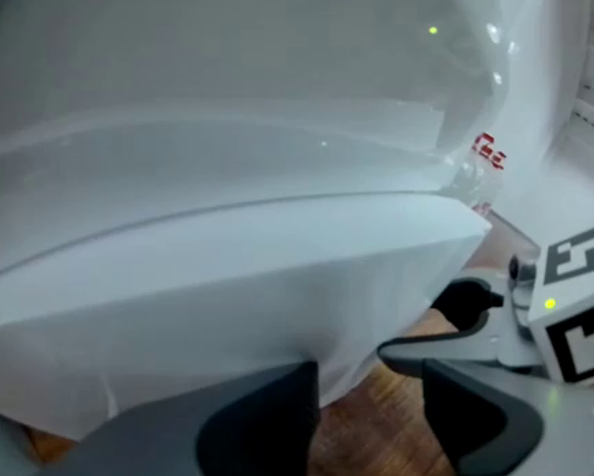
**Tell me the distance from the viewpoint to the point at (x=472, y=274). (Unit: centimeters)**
14.3

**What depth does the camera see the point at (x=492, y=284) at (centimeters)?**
12.0

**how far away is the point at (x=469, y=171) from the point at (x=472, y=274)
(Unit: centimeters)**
66.1

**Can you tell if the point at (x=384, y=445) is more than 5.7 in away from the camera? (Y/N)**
Y

